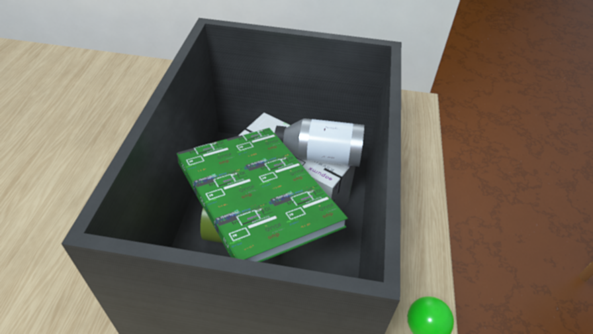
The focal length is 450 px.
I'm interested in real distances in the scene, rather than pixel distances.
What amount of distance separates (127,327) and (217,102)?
15.24 inches

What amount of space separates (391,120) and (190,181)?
0.819 feet

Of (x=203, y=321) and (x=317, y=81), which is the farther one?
(x=317, y=81)

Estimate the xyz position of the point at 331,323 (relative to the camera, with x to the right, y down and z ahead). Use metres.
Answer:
(0.034, 0.150, 0.428)

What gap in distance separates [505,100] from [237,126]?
5.536ft

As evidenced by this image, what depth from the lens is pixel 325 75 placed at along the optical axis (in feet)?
2.25

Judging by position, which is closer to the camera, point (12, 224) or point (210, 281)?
point (210, 281)

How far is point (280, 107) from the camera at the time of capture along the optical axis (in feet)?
2.46

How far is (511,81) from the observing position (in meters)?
2.18

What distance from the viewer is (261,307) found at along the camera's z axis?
42.8cm

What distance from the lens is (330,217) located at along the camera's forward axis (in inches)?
19.23

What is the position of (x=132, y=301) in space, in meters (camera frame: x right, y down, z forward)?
(-0.171, 0.140, 0.466)

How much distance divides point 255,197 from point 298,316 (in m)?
0.14

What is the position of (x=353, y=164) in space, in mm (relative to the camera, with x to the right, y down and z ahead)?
(77, -4, 601)

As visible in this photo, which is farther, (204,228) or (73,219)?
(73,219)

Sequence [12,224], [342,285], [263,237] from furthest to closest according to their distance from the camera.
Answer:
1. [12,224]
2. [263,237]
3. [342,285]

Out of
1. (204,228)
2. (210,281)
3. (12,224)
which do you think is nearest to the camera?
(210,281)

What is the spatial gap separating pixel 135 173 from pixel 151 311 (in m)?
0.15

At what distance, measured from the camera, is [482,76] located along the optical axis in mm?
2198

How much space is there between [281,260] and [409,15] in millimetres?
592

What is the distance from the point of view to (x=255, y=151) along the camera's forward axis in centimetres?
56.9

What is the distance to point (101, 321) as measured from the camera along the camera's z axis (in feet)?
1.89

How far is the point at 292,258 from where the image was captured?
0.64 m
